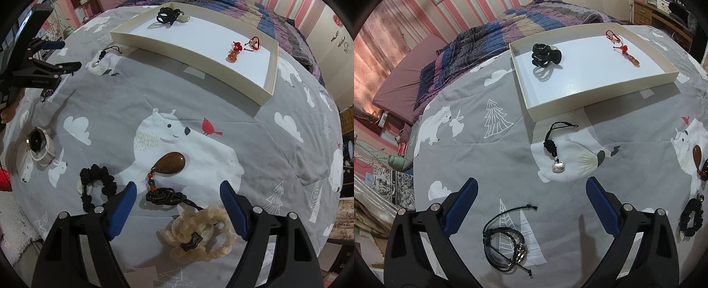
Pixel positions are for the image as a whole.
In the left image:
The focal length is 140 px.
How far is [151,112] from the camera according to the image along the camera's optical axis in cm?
17.6

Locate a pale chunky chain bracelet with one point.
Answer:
[197,233]

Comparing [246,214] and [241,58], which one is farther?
[241,58]

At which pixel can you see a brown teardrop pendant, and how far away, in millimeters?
(171, 164), 153 millimeters

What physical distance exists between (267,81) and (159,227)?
29.4cm

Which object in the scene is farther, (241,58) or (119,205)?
(241,58)

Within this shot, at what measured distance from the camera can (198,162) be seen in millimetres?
162

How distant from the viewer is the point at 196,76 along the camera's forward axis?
0.193 m

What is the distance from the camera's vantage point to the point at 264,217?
0.062m

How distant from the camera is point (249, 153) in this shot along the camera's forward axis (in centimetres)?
16.5

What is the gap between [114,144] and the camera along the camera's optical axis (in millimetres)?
165

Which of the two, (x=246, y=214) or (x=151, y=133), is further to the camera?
(x=151, y=133)

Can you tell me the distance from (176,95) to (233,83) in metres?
0.091

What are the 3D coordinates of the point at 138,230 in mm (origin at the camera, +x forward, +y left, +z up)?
(140, 48, -105)

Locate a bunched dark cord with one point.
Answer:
(165,196)

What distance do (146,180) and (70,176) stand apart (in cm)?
12.2

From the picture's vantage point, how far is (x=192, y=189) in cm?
15.4

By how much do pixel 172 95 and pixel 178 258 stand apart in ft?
0.698

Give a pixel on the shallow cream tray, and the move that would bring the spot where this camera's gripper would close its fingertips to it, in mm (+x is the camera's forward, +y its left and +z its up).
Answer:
(271, 73), offset (60, -180, 175)

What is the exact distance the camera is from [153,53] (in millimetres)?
206

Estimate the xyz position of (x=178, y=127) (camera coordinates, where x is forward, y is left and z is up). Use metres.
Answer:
(0.171, -0.002, 0.024)
